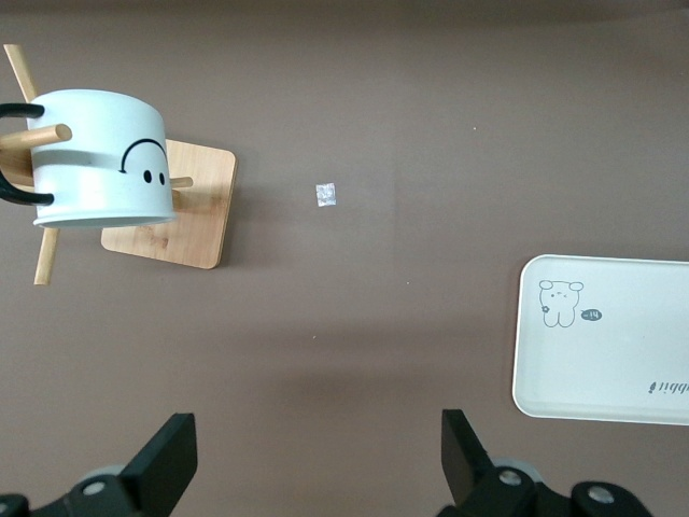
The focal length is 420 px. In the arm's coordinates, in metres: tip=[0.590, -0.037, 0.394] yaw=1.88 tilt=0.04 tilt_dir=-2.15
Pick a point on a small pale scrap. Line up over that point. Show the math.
Small pale scrap: pixel (326, 195)
Spot straight below the gripper: (349, 293)
Gap right in the picture: about -0.027 m
Gap up in the picture: about 0.132 m
Picture right, in the arm's axes = (cos(yaw), sin(yaw)) = (cos(1.88), sin(1.88)) = (-0.304, 0.953)
Picture up, in the arm's axes = (-sin(yaw), cos(yaw)) = (-0.953, -0.304)
Move = gap right * picture right + gap up * picture up = -0.027 * (-0.304, 0.953) + 0.132 * (-0.953, -0.304) = (-0.118, -0.066) m
Target = tip + move = (0.590, -0.037) + (-0.118, -0.066) = (0.472, -0.103) m
Length of the move = sqrt((-0.118)^2 + (-0.066)^2) = 0.135 m
Lined up before moving (within 0.02 m)? 0.135 >= 0.02, so no
